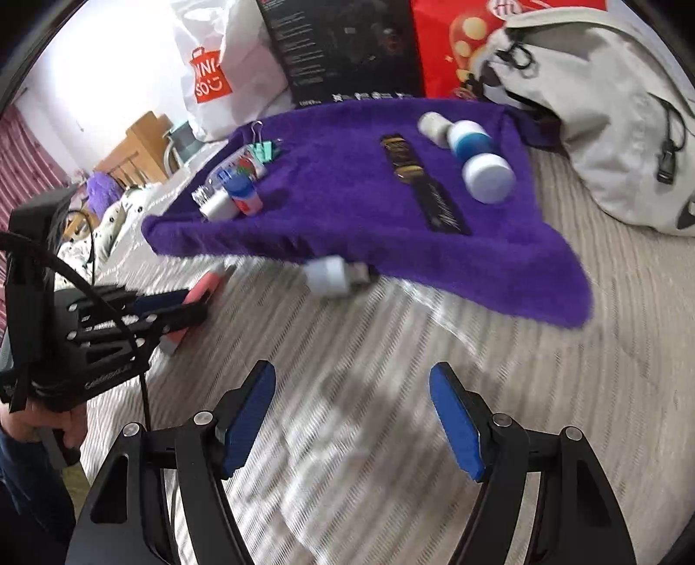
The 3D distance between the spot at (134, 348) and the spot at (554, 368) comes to 233 mm.
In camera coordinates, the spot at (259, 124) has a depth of 295 mm.
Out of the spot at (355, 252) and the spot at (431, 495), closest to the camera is the spot at (431, 495).
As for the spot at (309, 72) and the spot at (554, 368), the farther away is the spot at (309, 72).
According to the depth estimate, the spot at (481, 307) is 138 mm from the camera.
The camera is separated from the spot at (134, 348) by 113 mm.
